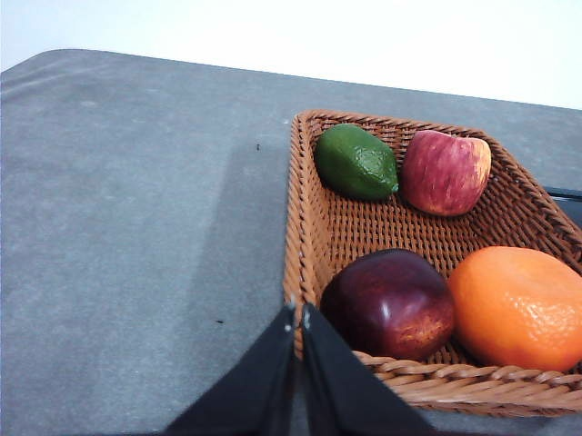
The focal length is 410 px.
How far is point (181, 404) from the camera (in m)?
0.213
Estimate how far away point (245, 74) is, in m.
0.670
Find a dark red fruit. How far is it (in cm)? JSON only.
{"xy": [391, 304], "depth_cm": 19.8}
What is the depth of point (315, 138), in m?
0.384
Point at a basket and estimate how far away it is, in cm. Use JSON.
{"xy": [305, 228], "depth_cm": 23.9}
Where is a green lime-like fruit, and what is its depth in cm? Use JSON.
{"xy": [356, 163], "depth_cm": 34.5}
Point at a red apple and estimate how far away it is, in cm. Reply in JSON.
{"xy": [446, 172], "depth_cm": 32.8}
